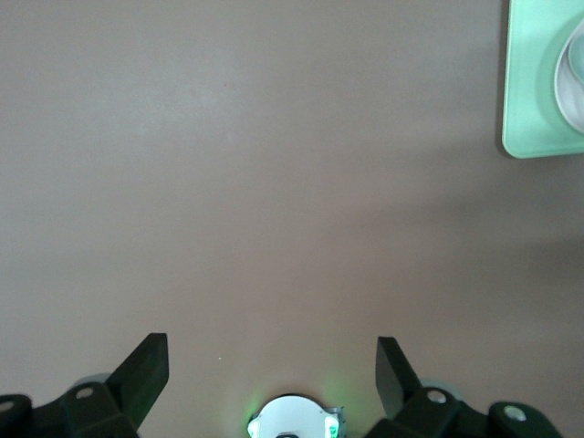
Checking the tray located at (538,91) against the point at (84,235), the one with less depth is the tray located at (538,91).
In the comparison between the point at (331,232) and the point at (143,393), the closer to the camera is the point at (143,393).
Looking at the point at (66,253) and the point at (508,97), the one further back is the point at (66,253).
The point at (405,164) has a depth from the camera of 0.59 m.
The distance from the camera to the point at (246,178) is 0.60 m.
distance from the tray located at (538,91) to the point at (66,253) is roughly 0.85 m
